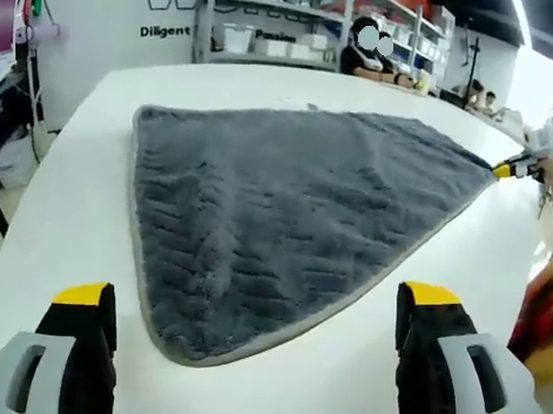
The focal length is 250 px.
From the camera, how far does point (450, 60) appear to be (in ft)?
11.75

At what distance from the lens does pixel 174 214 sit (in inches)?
7.25

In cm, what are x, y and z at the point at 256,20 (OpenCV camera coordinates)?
(-18.3, -209.5, 223.3)

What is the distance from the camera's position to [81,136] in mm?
273

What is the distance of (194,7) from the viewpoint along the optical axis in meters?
1.83

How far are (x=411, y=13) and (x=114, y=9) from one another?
3870 millimetres

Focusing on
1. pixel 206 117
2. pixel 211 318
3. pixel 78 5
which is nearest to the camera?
pixel 211 318

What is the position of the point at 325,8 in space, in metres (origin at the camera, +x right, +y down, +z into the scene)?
(0.720, -2.534, 2.437)

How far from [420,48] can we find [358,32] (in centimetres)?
245.7

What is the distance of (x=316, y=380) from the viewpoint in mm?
112

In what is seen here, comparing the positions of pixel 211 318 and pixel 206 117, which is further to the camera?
pixel 206 117

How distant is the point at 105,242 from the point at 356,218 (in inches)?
8.44

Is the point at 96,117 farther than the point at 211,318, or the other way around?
the point at 96,117

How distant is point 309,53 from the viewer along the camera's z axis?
7.327 feet

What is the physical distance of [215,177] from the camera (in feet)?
0.76

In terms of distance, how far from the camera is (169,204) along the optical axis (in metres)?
0.19

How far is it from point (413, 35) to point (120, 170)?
162.59 inches

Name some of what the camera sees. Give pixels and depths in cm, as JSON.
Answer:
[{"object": "tabletop", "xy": [73, 214], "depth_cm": 16.6}, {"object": "wall", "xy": [109, 2], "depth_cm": 132.6}, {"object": "towel", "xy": [287, 225], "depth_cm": 20.2}]
